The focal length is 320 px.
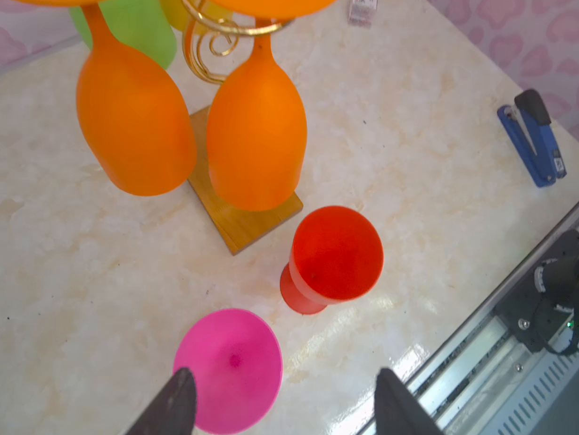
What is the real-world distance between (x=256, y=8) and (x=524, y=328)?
0.51 meters

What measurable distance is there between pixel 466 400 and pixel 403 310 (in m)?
0.12

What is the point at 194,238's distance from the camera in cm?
44.3

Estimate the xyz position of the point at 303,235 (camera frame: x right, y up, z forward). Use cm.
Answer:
(1.3, -1.6, 31.0)

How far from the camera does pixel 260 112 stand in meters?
0.20

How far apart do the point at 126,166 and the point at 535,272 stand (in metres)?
0.55

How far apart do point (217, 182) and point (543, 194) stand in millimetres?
554

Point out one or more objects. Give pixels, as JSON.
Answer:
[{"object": "wine glass rack", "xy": [247, 223]}, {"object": "pink wine glass", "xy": [228, 370]}]

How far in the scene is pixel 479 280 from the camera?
0.47 m

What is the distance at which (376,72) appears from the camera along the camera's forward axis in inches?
22.99

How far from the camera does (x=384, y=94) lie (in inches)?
22.41

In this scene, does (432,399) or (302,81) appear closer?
(432,399)

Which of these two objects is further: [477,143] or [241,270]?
[477,143]

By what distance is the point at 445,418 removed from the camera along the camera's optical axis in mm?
407

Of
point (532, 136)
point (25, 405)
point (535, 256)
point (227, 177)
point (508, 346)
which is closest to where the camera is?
point (227, 177)

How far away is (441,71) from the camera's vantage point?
1.979 ft

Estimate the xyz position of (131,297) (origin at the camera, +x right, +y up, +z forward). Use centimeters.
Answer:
(-20.6, -9.6, 40.9)

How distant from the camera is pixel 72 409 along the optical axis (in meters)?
0.36
